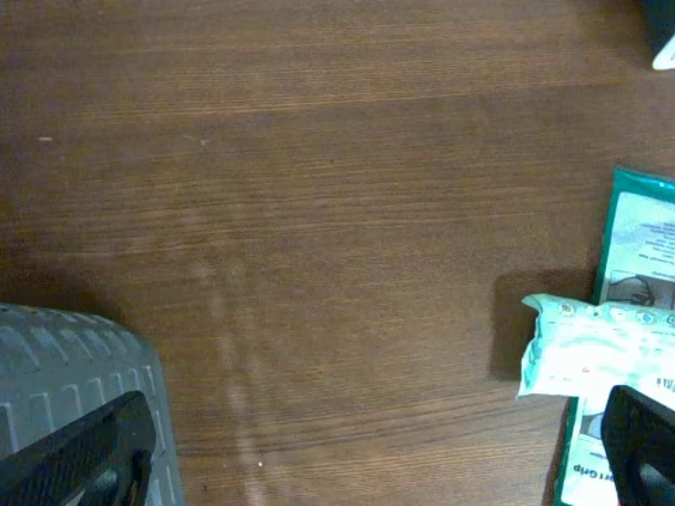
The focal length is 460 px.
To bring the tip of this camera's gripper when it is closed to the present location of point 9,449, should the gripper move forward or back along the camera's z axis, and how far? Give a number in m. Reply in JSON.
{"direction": "forward", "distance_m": 0.084}

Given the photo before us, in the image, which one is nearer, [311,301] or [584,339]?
[584,339]

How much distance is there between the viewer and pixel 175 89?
0.388 metres

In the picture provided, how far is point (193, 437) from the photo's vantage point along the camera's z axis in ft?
1.174

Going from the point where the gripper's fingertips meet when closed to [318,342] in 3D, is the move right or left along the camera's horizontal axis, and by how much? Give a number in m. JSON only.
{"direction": "left", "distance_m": 0.022}

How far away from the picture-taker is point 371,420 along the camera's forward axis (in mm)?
350

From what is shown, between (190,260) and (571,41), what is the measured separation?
14.42 inches

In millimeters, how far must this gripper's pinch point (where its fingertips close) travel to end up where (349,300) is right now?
265

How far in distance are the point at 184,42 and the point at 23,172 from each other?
16.6cm

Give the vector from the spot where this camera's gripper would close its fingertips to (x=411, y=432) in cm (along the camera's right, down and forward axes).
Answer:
(4.9, 10.4, 25.2)

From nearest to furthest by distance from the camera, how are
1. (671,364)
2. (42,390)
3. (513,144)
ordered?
(42,390) < (671,364) < (513,144)

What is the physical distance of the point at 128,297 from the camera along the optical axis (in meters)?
0.372

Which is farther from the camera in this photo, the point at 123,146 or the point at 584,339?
the point at 123,146

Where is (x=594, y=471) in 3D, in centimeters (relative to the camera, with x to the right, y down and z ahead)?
(19.4, 16.6, 32.6)

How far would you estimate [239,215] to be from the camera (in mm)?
373

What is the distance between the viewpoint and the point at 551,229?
0.355 meters

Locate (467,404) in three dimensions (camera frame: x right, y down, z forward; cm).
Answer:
(10.1, 11.7, 34.6)

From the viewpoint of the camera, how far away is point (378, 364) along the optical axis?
0.354m

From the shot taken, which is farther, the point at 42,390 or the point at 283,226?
the point at 283,226

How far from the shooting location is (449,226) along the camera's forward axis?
0.361m

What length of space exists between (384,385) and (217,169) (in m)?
0.218

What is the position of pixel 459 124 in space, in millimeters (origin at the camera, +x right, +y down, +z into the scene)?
(101, -106, 369)

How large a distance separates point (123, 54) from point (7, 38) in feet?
0.313

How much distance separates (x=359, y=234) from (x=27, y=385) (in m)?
0.231

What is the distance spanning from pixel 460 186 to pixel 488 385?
0.160 m

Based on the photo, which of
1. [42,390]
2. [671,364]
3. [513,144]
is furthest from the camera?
[513,144]

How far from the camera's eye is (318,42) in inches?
15.15
